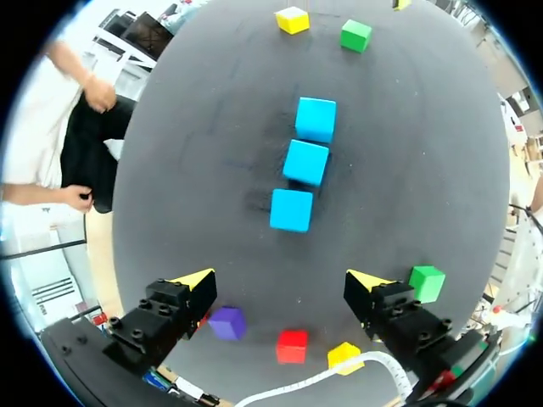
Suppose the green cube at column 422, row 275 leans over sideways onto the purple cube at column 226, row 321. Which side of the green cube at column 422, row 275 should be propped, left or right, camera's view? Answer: left
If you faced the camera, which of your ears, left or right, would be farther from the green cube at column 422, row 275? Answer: right
